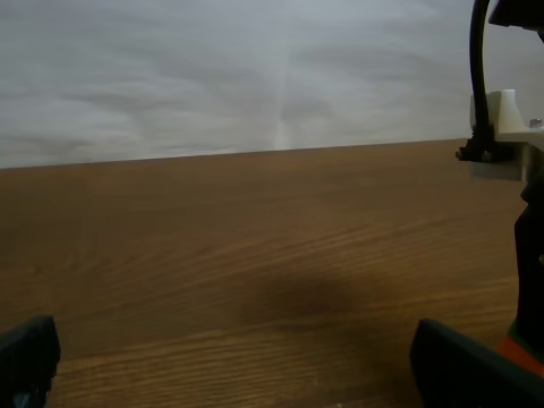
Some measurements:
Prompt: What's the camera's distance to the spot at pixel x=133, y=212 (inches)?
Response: It's about 18.3 inches away.

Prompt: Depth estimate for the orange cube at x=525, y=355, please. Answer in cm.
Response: Somewhere near 24.5 centimetres.

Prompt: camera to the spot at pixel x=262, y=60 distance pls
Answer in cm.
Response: 60.0 centimetres.

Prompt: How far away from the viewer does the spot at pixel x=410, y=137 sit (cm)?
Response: Maybe 79.0 centimetres.

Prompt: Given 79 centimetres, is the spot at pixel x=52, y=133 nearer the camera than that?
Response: yes

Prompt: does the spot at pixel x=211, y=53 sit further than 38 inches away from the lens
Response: no

